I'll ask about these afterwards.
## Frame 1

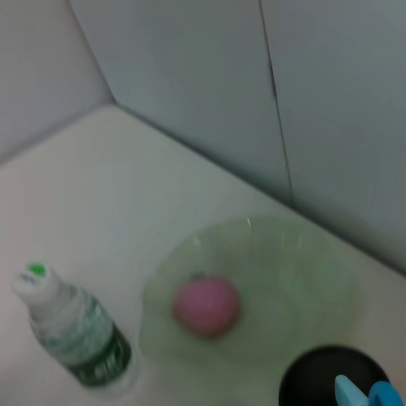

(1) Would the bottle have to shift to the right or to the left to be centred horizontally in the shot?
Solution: right
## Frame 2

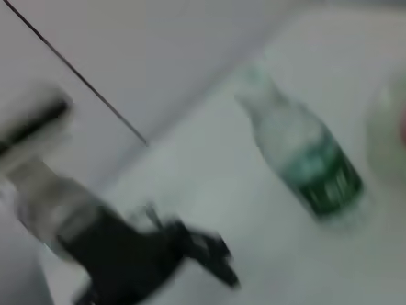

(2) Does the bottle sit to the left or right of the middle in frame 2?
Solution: right
